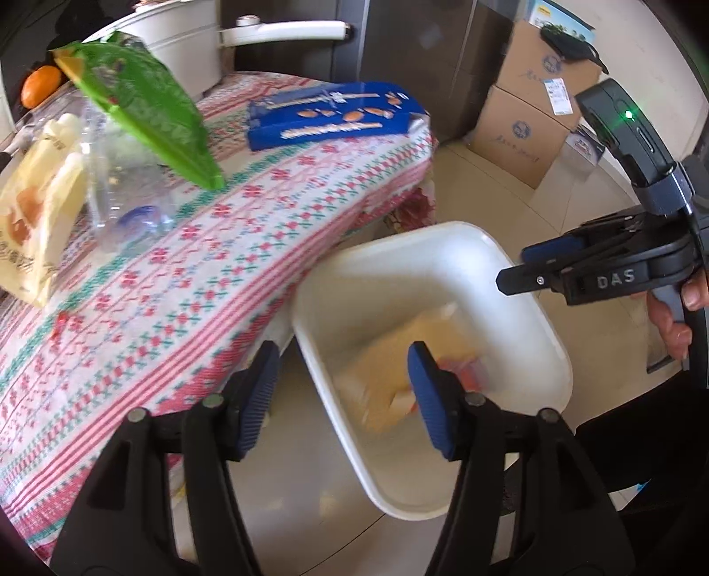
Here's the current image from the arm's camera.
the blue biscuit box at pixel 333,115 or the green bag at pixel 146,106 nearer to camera The green bag.
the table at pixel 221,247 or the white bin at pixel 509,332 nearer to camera The table.
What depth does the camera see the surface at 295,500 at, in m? Approximately 0.305m.
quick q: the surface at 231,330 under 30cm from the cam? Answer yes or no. Yes.
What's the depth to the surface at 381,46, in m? Approximately 0.349m.
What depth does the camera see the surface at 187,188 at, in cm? Approximately 19.3cm.
